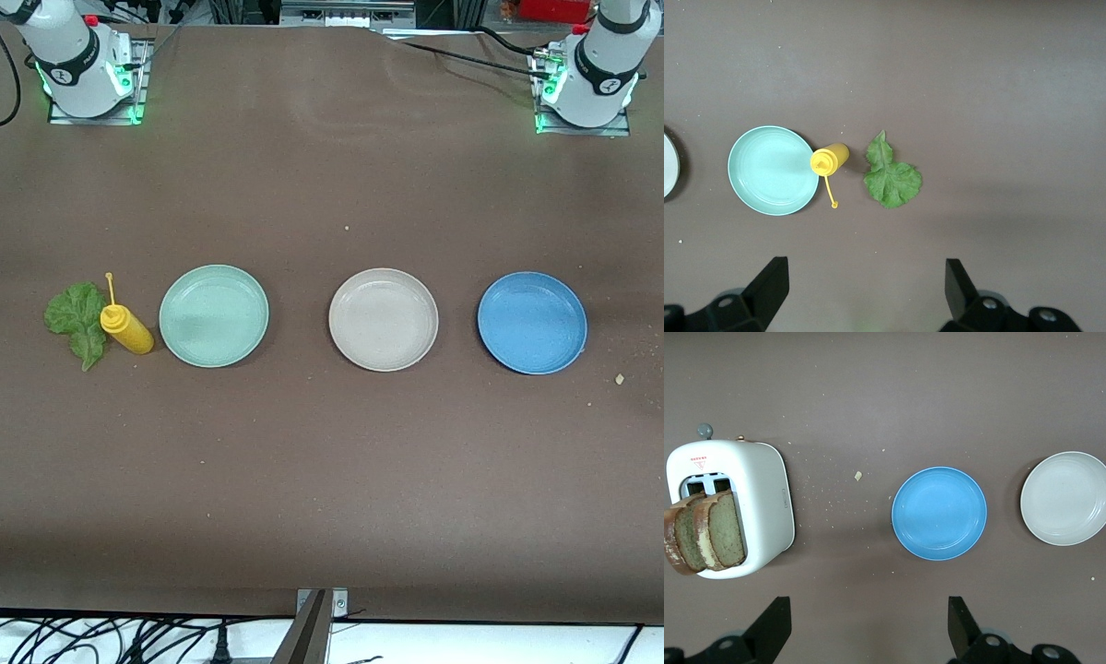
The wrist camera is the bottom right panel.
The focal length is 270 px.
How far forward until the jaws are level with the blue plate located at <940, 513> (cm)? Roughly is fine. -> 41 centimetres.
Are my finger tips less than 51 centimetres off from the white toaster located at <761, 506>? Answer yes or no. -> Yes.
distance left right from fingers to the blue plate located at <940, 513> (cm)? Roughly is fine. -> Right 12 centimetres.
